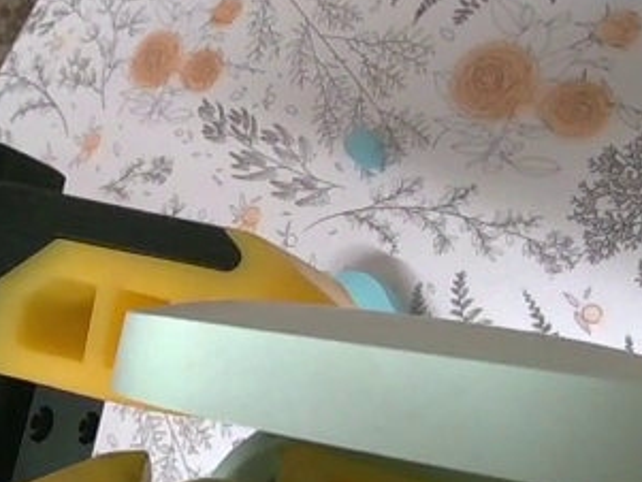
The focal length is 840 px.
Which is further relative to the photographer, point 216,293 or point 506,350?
point 216,293

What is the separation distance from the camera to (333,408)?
0.212 ft

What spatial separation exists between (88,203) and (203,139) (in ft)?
1.209

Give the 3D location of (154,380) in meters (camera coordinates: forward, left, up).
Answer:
(0.074, 0.015, -0.012)

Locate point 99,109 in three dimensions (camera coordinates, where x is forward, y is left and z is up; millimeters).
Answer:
(523, 143, 85)

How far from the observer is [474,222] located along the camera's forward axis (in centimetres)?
38.6

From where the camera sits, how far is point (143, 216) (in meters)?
0.111

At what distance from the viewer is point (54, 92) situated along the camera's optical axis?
21.58 inches

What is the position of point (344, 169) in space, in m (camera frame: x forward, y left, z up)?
(0.425, -0.011, 0.036)

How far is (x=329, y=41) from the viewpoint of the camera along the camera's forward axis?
45.0 cm

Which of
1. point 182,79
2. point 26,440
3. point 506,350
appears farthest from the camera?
point 182,79

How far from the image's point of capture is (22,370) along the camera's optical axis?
0.108 metres

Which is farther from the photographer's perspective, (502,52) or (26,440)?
(502,52)

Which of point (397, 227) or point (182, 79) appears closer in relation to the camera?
point (397, 227)

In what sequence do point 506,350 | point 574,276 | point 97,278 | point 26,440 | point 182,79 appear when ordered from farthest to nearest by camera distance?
point 182,79 → point 574,276 → point 26,440 → point 97,278 → point 506,350

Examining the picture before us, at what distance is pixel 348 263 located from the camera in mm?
410

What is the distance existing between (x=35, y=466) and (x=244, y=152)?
32.0cm

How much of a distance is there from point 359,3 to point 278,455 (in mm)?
384

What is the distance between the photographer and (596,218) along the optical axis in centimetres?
36.2

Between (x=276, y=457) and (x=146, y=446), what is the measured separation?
0.361m

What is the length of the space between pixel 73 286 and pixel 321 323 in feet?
0.157

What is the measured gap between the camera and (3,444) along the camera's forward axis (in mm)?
147

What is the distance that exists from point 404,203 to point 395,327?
331mm
